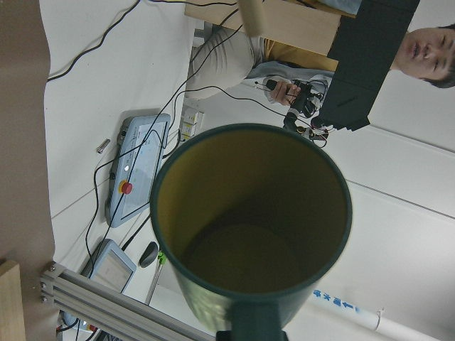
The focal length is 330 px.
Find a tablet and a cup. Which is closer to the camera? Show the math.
Tablet: pixel (138, 175), depth ≈ 89.7 cm
Cup: pixel (251, 234), depth ≈ 19.0 cm
Compare the depths: 19.0 < 89.7
Closer: cup
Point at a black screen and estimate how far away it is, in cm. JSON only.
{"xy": [366, 57], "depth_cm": 80.4}
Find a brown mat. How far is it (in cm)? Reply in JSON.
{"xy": [21, 141], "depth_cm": 37.8}
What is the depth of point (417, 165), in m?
2.169
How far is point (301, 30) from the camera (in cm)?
82.4
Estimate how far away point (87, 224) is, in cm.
79.0
